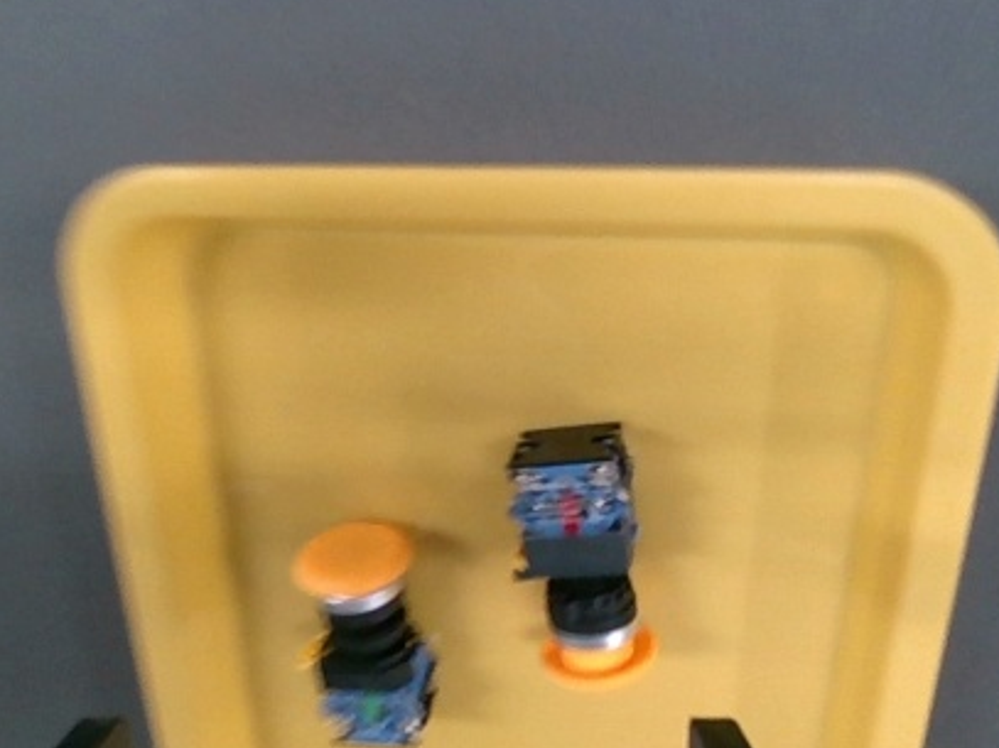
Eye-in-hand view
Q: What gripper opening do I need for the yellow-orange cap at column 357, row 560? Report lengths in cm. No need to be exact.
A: 4
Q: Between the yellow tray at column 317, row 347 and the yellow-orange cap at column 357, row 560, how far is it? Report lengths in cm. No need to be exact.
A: 7
